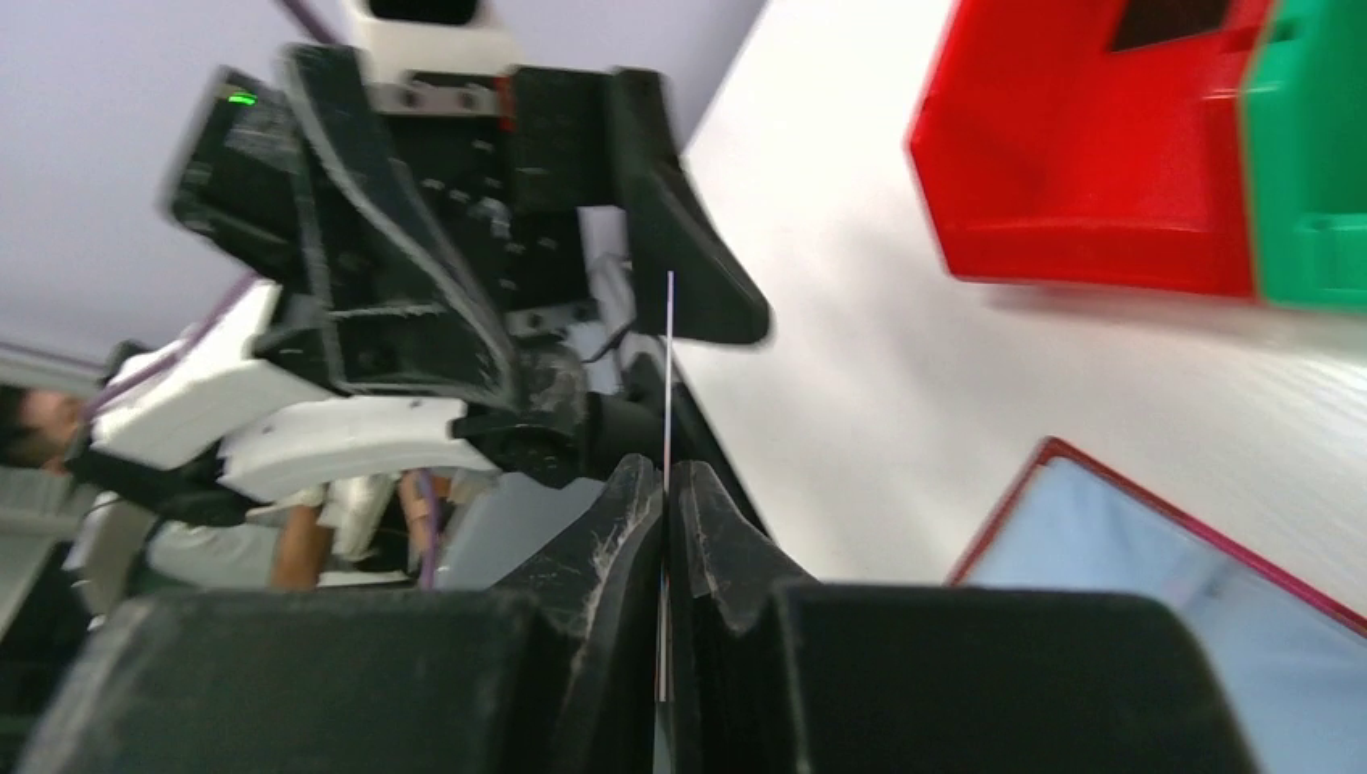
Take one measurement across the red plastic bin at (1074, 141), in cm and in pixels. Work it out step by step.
Actual size: about 11.3 cm
Opposite edges: (913, 130), (1240, 148)
Size in pixels = sqrt((1240 - 913)^2 + (148 - 130)^2) = 327 px
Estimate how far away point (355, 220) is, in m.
0.211
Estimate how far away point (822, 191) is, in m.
0.457
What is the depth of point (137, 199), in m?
0.592
